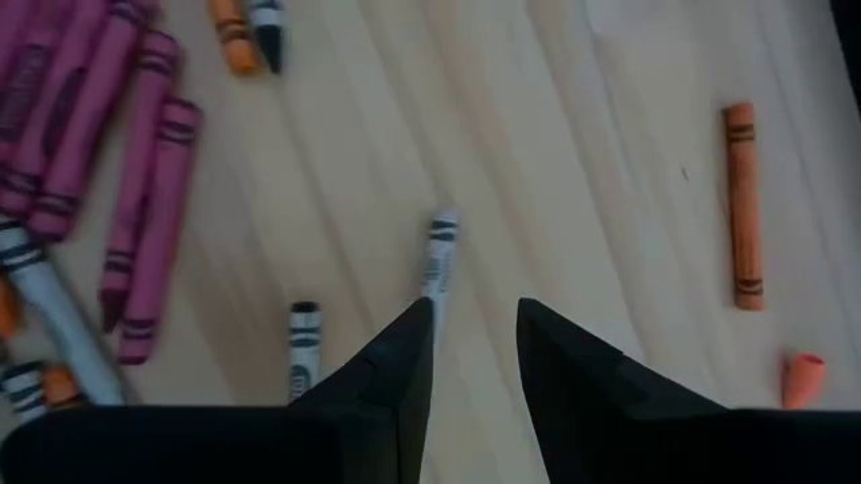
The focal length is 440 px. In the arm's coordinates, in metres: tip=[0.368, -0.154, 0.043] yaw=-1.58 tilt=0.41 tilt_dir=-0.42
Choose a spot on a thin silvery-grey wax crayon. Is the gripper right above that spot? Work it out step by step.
Thin silvery-grey wax crayon: at (437, 258)
Spot straight below the gripper: (443, 299)
Error right in the image ≈ -0.002 m
Error up in the image ≈ 0.014 m
Image right, in the arm's axes = (cos(yaw), sin(yaw)) = (cos(-1.58), sin(-1.58)) = (-0.009, -1.000)
Image up, in the arm's axes = (-sin(yaw), cos(yaw)) = (1.000, -0.009)
Move = error right × image right + error up × image up = -0.002 × (-0.009, -1.000) + 0.014 × (1.000, -0.009) = (0.014, 0.002) m
Goal = tip + move = (0.368, -0.154) + (0.014, 0.002) = (0.382, -0.152) m
Distance to move = √(0.014² + 0.002²) = 0.014 m
Lined up (within 0.02 m)? 0.014 < 0.02, so yes
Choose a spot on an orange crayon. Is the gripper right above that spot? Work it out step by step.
Orange crayon: at (740, 203)
Spot straight below the gripper: (443, 299)
Error right in the image ≈ 0.119 m
Error up in the image ≈ 0.036 m
Image right, in the arm's axes = (cos(yaw), sin(yaw)) = (cos(-1.58), sin(-1.58)) = (-0.009, -1.000)
Image up, in the arm's axes = (-sin(yaw), cos(yaw)) = (1.000, -0.009)
Move = error right × image right + error up × image up = 0.119 × (-0.009, -1.000) + 0.036 × (1.000, -0.009) = (0.035, -0.119) m
Goal = tip + move = (0.368, -0.154) + (0.035, -0.119) = (0.403, -0.273) m
Distance to move = √(0.035² + (-0.119)²) = 0.124 m
Lined up (within 0.02 m)? 0.124 ≥ 0.02, so no
